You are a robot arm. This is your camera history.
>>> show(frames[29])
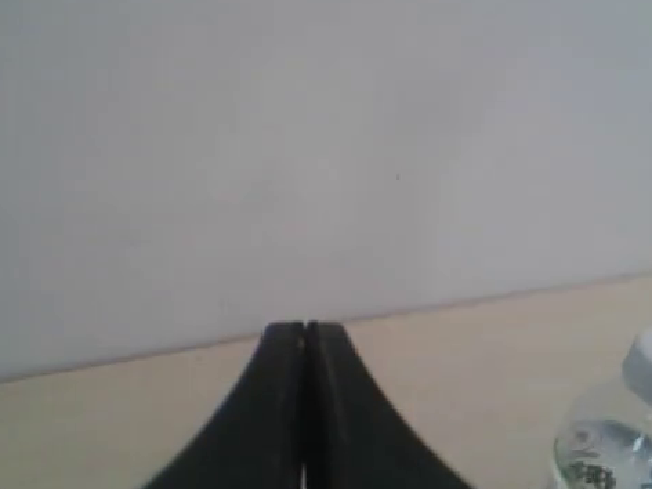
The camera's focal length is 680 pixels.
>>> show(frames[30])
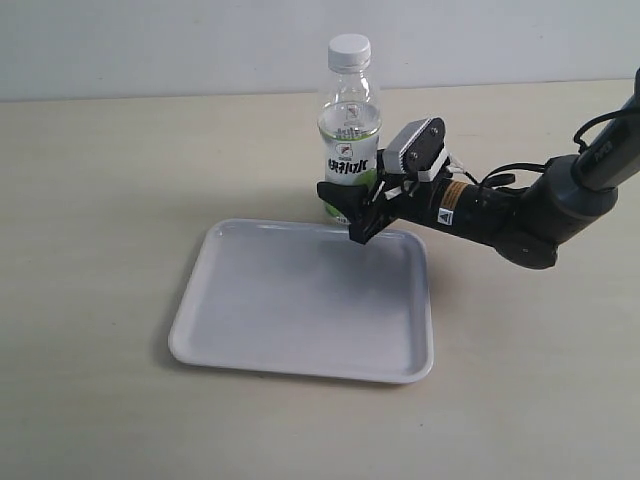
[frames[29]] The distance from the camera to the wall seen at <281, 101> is 49.9 cm.
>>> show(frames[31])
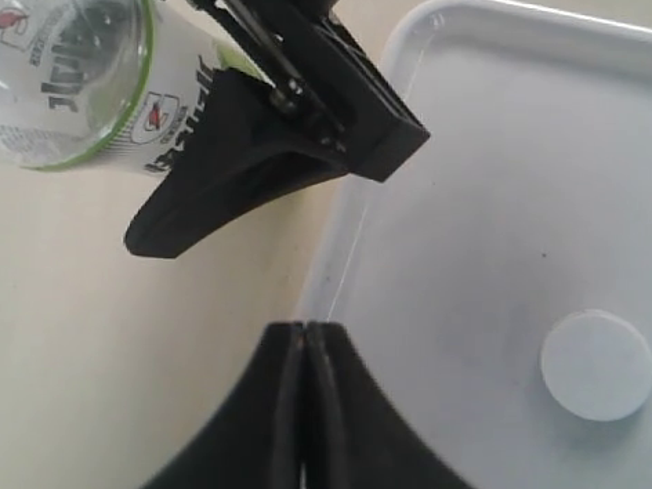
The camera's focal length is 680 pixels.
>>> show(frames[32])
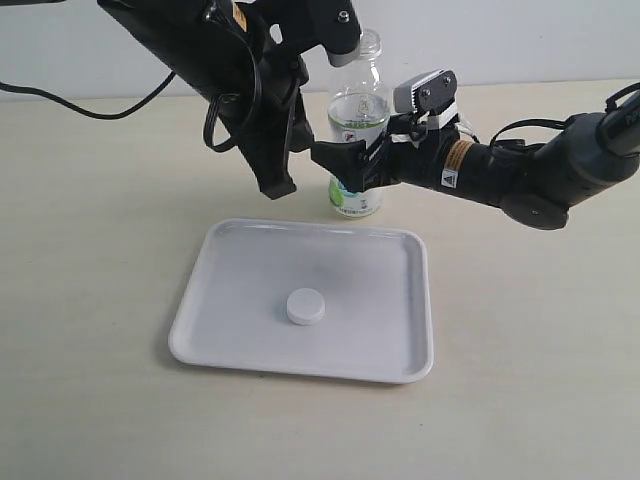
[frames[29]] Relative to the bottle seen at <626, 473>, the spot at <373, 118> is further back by 19.1 cm.
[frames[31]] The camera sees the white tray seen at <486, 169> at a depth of 29.1 cm.
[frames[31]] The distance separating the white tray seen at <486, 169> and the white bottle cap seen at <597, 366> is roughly 8.9 cm.
